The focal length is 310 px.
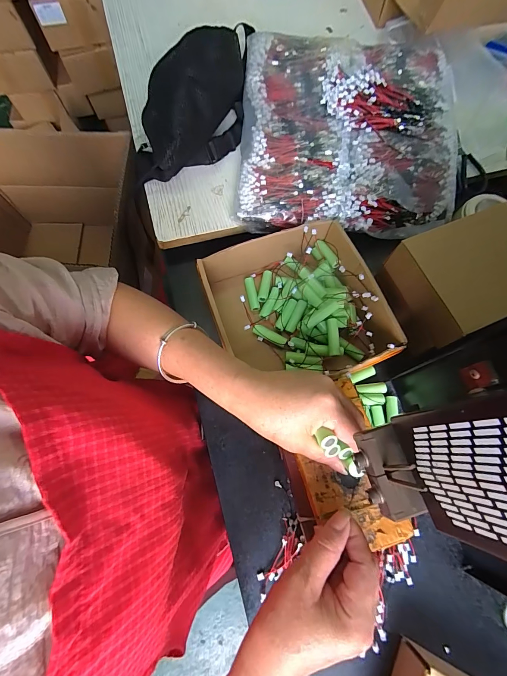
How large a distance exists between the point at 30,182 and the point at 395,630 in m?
0.989

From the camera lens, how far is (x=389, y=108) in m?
0.442

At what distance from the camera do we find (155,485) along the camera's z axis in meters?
0.249

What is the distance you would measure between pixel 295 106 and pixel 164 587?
61.3 cm

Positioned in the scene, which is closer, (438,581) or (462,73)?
(438,581)

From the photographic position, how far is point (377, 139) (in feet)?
1.463

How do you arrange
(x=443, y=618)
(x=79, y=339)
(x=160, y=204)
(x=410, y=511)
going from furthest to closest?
(x=160, y=204) > (x=443, y=618) > (x=79, y=339) > (x=410, y=511)

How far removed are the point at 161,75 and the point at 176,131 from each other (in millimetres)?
103

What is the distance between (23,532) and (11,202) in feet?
2.763

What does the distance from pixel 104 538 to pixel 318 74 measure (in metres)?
0.638

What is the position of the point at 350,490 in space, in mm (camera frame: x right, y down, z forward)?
(90, 142, 292)

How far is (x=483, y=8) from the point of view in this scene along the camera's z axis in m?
0.479

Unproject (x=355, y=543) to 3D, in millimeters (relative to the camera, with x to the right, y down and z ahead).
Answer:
(76, 153, 234)

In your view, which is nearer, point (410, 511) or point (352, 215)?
point (410, 511)

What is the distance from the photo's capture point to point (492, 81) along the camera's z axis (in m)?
0.511

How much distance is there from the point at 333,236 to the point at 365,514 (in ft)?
1.093

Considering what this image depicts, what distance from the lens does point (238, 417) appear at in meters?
0.270

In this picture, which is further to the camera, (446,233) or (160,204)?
(160,204)

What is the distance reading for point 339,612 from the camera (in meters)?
0.208

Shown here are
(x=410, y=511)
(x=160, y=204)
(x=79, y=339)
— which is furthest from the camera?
(x=160, y=204)

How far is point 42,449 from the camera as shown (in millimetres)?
185

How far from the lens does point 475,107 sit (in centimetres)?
52.1

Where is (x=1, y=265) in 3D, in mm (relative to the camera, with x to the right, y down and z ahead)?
(-196, -56, 244)
